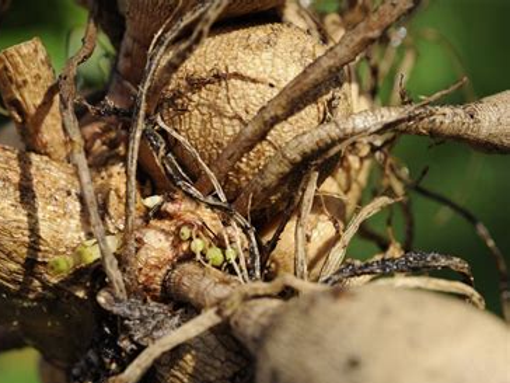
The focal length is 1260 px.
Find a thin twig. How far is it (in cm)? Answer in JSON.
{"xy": [81, 157], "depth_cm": 27.3}
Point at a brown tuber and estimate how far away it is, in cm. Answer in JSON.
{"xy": [241, 94], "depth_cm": 29.0}
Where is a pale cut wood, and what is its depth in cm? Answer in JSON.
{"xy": [31, 96], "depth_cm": 31.8}
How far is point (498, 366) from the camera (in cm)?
23.1
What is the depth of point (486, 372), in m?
0.23
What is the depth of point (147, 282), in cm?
29.6
